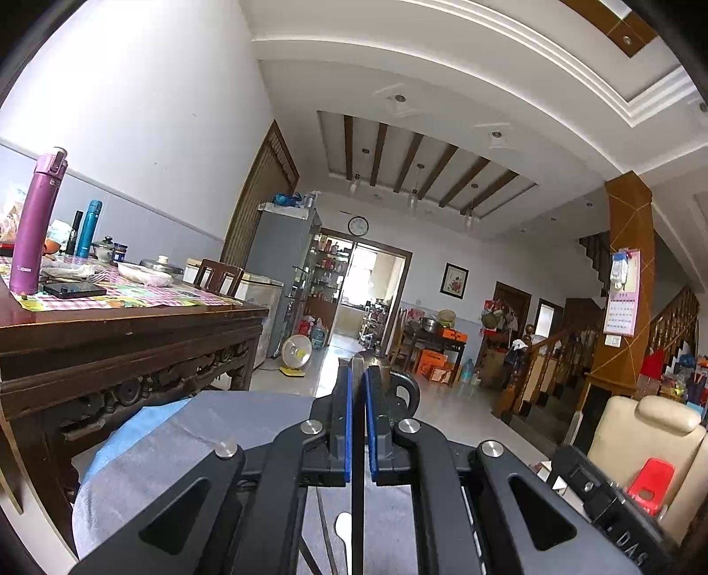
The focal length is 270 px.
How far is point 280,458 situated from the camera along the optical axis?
0.199 feet

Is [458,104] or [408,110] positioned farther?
[408,110]

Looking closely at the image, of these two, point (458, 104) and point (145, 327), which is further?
point (458, 104)

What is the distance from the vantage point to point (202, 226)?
6.206ft

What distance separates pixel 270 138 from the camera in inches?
96.40

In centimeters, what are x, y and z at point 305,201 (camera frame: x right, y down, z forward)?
(-55.1, -120.0, 299.7)

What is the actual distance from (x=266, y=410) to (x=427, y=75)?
2287mm

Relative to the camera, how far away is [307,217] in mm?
2925

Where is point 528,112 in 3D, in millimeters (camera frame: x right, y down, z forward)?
(1372, -1501, 1386)

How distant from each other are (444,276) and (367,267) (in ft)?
4.596

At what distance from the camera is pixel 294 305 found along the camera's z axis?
336.0 cm

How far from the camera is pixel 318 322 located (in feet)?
14.242

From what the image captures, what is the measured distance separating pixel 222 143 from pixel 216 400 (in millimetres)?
2036

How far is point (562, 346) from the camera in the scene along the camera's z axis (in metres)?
2.671

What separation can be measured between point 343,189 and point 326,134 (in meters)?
1.528

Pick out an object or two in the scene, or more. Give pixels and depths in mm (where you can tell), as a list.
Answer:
- purple flask [38,221]
- white spoon [343,531]: 277 mm
- dark wooden table [133,319]: 317 mm
- beige chair [655,442]
- thin dark utensil [357,487]

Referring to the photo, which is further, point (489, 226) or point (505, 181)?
point (489, 226)

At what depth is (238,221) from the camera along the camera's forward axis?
8.246ft
